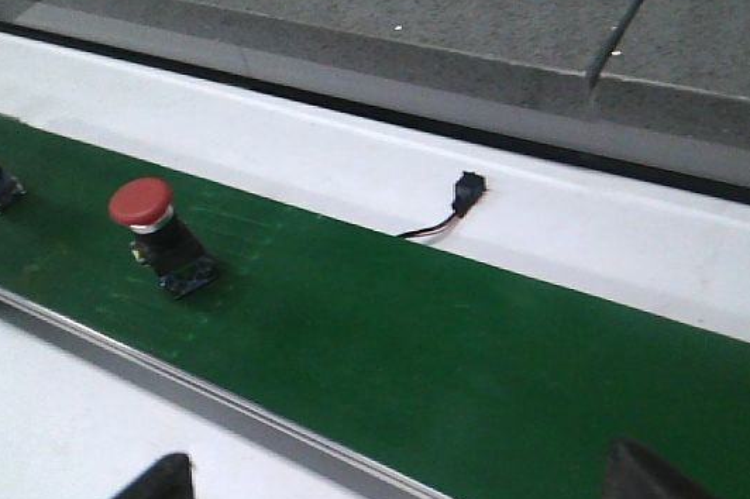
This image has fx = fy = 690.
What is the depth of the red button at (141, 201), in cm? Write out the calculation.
True span ≈ 3.7 cm
Edges: (109, 201), (169, 201)
Span in the image = 169 − 109 = 60 px
Depth = focal length × true span / span in the image = 690 × 3.7 / 60 = 42.5 cm
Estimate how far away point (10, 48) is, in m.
0.85
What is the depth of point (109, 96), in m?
0.75
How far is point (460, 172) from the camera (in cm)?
59.1
